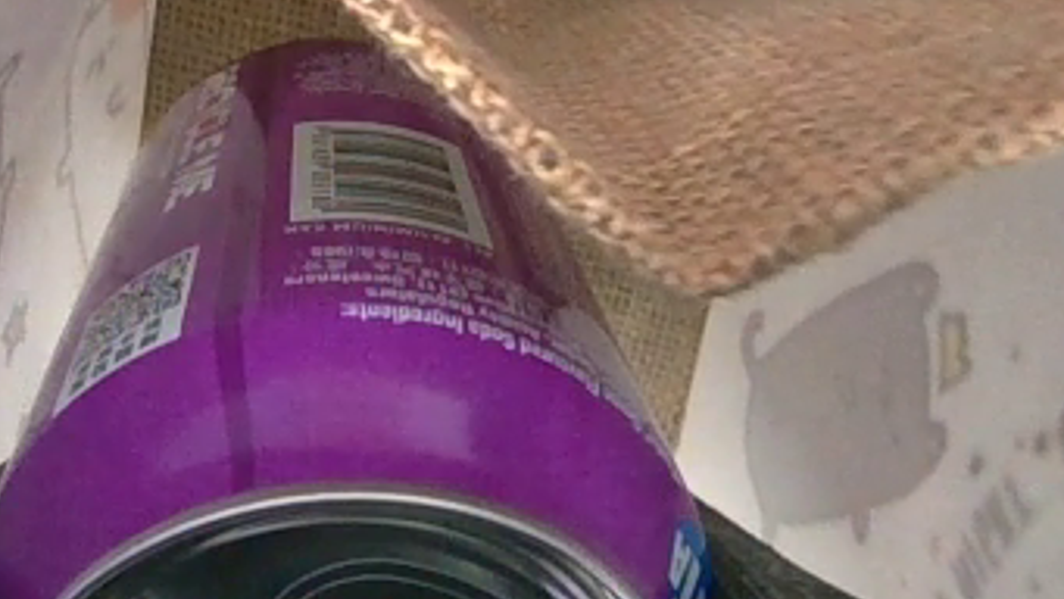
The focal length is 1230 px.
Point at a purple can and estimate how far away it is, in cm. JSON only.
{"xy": [338, 491], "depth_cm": 8.2}
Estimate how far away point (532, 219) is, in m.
0.128
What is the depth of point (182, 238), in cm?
11.2
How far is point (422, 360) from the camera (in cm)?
9.1
